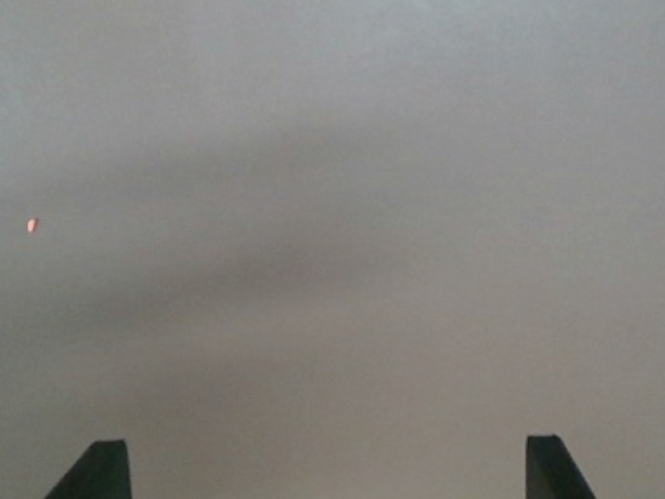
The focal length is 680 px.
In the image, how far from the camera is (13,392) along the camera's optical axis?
683 millimetres

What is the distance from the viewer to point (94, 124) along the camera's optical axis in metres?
0.603

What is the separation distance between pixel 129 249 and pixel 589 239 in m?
0.426

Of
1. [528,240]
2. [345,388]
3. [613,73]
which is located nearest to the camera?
[613,73]

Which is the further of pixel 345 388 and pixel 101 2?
pixel 345 388

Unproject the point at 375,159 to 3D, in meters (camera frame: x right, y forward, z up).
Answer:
(0.039, 0.601, 0.082)

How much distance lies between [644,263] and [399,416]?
27.9cm

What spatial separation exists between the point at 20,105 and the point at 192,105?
152 mm

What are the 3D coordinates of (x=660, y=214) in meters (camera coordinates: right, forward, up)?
(0.304, 0.604, 0.032)

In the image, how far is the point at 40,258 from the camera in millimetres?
642

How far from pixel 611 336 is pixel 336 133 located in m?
0.329

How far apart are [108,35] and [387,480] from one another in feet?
1.644

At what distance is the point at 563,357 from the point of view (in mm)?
649

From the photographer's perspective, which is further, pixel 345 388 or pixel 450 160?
pixel 345 388

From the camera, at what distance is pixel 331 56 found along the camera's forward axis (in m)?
0.577

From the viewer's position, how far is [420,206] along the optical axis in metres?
0.612

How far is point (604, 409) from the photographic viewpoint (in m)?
0.664

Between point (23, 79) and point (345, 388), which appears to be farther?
point (345, 388)

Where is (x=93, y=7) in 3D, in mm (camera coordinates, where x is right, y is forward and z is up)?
(-204, 574, 207)

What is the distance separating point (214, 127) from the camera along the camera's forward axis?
599 millimetres

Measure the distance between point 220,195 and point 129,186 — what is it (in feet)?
0.269

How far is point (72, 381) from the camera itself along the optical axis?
678 millimetres

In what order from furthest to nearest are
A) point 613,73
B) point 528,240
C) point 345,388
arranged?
point 345,388, point 528,240, point 613,73
